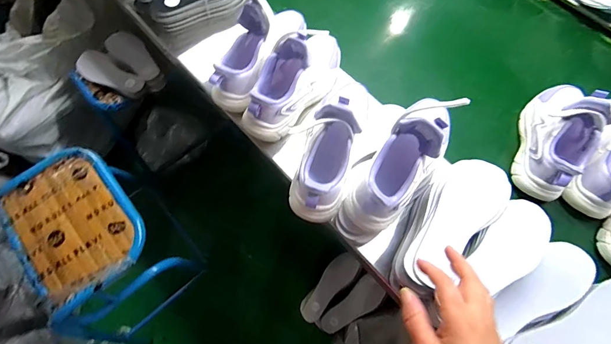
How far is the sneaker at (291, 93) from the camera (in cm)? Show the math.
Edge pixels: (326, 31), (259, 140)
True span across the view ≈ 22.3 cm
Span in pixels = √((326 - 259)² + (140 - 31)²) = 128 px
Focal length ≈ 330 px
Distance from the camera = focal length · true span / span in pixels = 330 · 22.3 / 128 = 57.5 cm
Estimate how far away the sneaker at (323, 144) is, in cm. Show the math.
Edge pixels: (354, 81), (311, 222)
True span across the view ≈ 22.0 cm
Span in pixels = √((354 - 311)² + (222 - 81)²) = 147 px
Distance from the camera = focal length · true span / span in pixels = 330 · 22.0 / 147 = 49.4 cm
